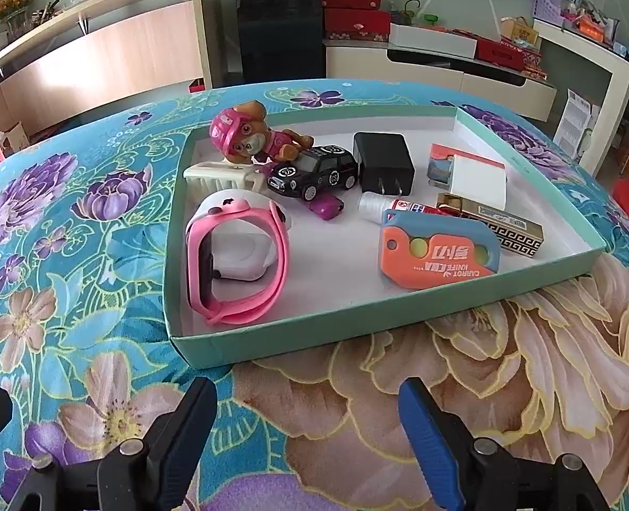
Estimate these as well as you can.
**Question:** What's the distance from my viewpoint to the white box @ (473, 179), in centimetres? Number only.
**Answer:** 20.9

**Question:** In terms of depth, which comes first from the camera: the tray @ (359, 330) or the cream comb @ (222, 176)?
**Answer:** tray

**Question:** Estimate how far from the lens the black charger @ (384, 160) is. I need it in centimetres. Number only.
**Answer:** 22.7

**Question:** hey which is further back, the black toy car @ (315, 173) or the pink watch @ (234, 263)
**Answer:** black toy car

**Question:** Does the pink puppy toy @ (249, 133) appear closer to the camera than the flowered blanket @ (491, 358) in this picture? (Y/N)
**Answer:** N.

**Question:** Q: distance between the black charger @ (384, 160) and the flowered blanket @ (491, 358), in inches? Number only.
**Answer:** 6.0

